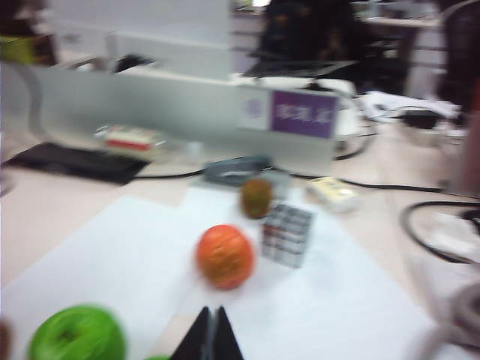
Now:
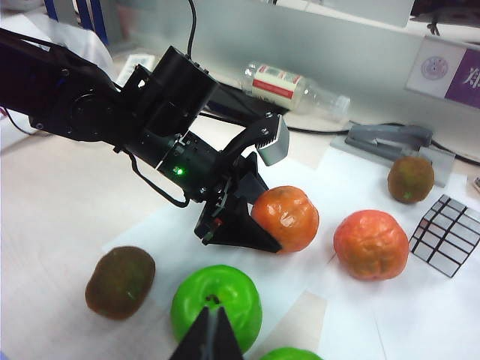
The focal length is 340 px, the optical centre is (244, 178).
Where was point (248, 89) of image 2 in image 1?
[103, 150]
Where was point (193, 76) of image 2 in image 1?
moved
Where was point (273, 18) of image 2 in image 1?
[118, 86]
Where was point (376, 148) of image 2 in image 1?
[227, 179]
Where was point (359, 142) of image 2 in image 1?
[213, 177]
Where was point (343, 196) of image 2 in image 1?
[204, 224]
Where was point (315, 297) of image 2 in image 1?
[184, 316]
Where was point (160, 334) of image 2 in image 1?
out of view
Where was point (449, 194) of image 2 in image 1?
[288, 204]
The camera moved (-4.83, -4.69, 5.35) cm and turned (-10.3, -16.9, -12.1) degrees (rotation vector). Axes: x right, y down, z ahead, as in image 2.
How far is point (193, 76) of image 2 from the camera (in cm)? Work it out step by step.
In image 1: it moved, so can't triangulate
Depth by eye ≈ 31.4 cm
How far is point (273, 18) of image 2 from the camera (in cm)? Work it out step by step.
In image 1: (118, 86)
Lens distortion: small
With the camera's turn undone = (118, 86) rotated by (10.3, 16.9, 12.1) degrees = (247, 9)
Parallax in x = 247 − 273 = -26 px
Pixels from centre = 247 − 244 = 3 px
Depth = (focal length × move right − pixels from centre × move ahead) / parallax = (340 × (-4.83) − 3 × 5.35) / (-26) = (-1642.2 − 16.05) / (-26) = -1658.25 / (-26) = 63.8 cm
